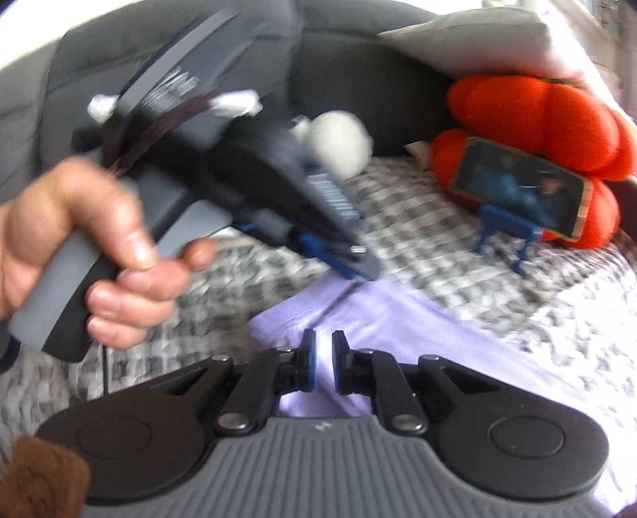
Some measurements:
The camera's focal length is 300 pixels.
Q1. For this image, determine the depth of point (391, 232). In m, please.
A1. Estimated at 0.339 meters.

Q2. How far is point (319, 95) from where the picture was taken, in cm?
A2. Around 50.3 centimeters.

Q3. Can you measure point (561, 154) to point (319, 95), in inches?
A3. Close to 17.0 inches.

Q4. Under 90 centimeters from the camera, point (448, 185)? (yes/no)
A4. Yes.

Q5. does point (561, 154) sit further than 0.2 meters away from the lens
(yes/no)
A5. Yes.

